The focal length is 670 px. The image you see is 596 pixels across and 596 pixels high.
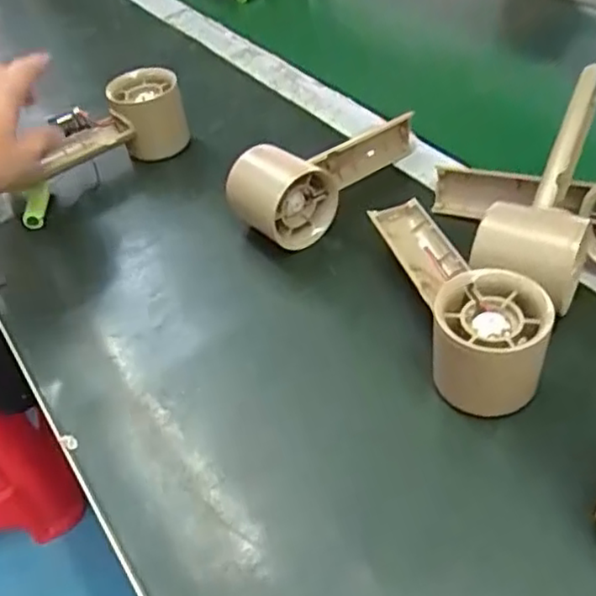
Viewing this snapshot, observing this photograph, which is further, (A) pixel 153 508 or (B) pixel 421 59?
(B) pixel 421 59

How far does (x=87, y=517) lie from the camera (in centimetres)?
114.5

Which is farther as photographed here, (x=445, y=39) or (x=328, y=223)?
(x=445, y=39)

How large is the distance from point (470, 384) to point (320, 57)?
2.984ft

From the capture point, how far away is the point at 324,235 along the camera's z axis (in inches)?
18.47

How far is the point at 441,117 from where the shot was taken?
4.428 ft

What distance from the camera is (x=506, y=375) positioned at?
1.053 feet

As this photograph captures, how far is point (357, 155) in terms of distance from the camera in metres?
0.490

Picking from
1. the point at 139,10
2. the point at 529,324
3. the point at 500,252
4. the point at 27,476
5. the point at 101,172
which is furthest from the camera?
the point at 27,476

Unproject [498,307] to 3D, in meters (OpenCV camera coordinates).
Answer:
(0.103, 0.005, 0.341)

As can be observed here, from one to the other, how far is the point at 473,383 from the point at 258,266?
0.180 m

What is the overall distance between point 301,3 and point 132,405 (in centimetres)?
74.4

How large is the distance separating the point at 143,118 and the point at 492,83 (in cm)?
93.9

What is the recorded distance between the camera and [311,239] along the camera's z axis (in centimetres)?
46.7

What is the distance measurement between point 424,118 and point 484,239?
3.378ft

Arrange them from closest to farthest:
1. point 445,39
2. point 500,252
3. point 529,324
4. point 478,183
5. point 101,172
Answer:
point 529,324, point 500,252, point 478,183, point 101,172, point 445,39

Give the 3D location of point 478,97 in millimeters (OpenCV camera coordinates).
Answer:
(359, -399, 1321)

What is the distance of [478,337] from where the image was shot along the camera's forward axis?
32.6 cm

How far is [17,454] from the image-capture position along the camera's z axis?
3.471 feet

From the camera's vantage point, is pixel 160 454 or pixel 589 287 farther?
pixel 589 287

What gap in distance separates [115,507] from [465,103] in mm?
1188

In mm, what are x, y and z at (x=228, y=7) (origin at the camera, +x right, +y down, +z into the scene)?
(-93, -388, 899)

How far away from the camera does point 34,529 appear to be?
110.4 cm
